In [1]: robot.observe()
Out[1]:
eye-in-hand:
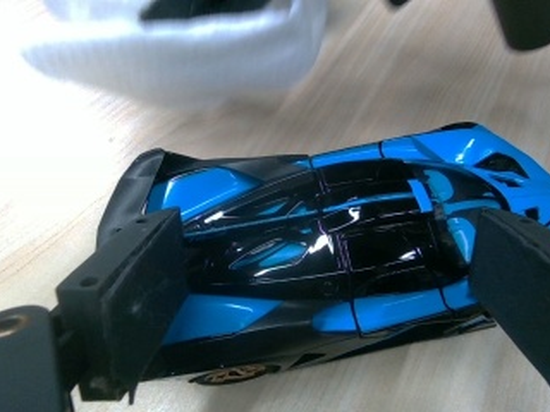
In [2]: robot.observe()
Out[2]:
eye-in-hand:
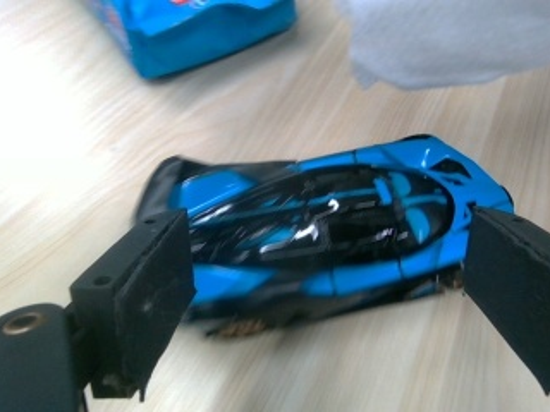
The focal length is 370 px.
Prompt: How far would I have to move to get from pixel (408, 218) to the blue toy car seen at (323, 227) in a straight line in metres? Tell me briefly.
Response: The distance is about 0.033 metres.

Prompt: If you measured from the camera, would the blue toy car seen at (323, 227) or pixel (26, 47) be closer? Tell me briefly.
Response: The blue toy car seen at (323, 227), it seems.

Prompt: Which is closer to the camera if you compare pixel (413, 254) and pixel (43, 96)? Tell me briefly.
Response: The closer one is pixel (413, 254).

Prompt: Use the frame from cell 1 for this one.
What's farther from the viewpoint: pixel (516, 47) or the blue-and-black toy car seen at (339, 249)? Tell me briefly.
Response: I think pixel (516, 47).

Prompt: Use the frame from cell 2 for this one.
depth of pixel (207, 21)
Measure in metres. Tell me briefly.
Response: Roughly 0.210 metres.

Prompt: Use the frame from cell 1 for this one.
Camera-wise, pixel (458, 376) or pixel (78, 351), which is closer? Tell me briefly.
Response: Closer: pixel (78, 351)

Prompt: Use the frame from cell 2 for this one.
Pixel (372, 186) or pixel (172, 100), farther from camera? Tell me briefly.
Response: Pixel (172, 100), it's more distant.

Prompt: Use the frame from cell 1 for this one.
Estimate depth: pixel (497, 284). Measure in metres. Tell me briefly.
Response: Roughly 0.081 metres.

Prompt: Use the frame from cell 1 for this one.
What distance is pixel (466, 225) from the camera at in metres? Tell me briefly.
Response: Roughly 0.096 metres.

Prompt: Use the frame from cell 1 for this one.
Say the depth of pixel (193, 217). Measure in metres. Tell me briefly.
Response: That's 0.098 metres.

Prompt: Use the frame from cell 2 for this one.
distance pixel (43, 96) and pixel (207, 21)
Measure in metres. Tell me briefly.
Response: About 0.107 metres.

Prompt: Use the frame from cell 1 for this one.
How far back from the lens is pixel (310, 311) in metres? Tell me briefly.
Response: Maybe 0.088 metres.

